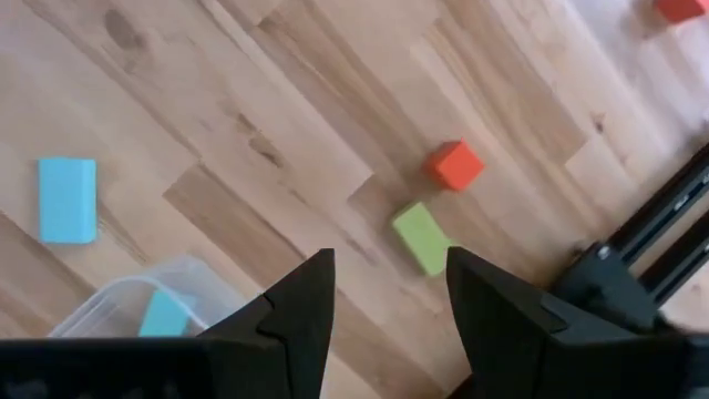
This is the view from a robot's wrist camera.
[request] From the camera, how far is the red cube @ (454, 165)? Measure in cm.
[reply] 27.7 cm
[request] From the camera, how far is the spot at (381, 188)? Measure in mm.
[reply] 301 mm
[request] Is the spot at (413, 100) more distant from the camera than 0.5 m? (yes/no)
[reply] no
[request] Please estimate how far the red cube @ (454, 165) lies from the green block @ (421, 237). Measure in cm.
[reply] 6.5 cm
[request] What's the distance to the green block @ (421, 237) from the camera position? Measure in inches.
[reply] 11.7 in
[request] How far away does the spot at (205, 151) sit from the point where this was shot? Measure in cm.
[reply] 27.6 cm
